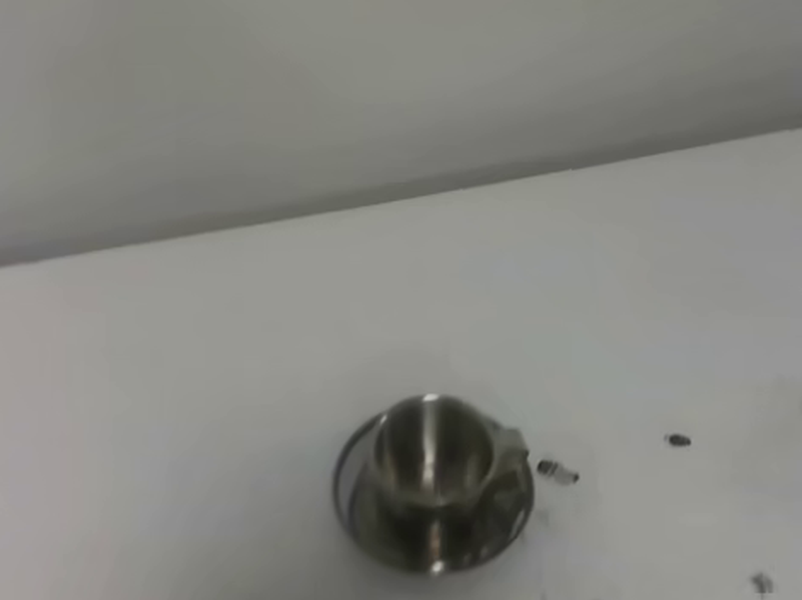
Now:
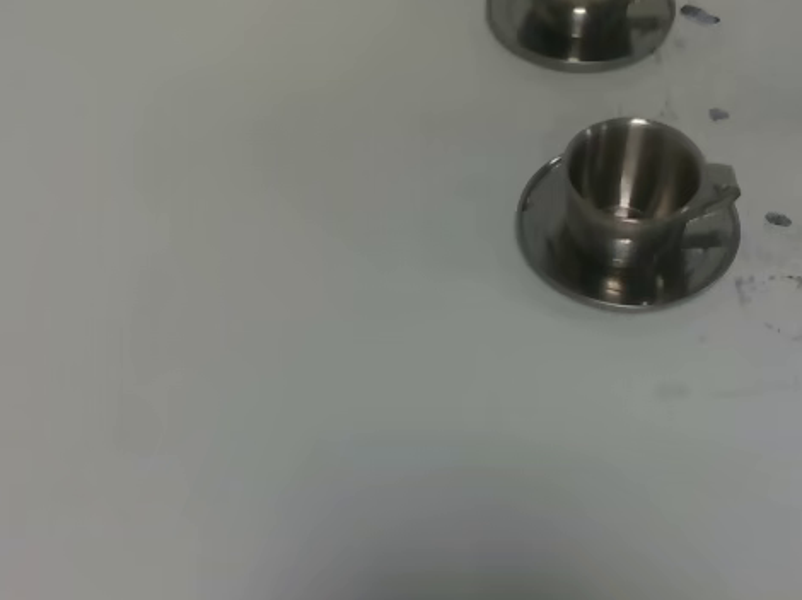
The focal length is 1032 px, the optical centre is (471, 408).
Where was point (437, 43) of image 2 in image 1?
[288, 552]
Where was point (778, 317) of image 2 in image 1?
out of view
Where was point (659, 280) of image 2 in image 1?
out of view
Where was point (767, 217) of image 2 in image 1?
out of view
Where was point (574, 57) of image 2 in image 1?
[439, 561]
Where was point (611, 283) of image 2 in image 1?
out of view
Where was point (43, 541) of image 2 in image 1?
out of view
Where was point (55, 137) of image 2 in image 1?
out of view
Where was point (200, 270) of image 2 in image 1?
out of view
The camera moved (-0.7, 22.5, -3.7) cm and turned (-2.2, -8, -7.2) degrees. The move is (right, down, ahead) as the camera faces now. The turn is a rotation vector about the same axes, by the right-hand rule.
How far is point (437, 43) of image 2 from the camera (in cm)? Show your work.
Same point in image 1: (288, 552)
Lens distortion: small
Corrected for the turn = (288, 552) rotated by (2.2, 8, 7.2) degrees = (420, 495)
Parallax in y = 495 - 43 = 452 px
Pixels from centre = 495 - 408 = 87 px
Depth = (focal length * move down - pixels from centre * move ahead) / parallax = (1032 * 22.5 - 87 * (-3.7)) / 452 = (23220 - (-321.9)) / 452 = 23541.9 / 452 = 52.1 cm
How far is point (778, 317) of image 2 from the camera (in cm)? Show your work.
Same point in image 1: out of view, so can't triangulate
Estimated depth ≈ 43.4 cm
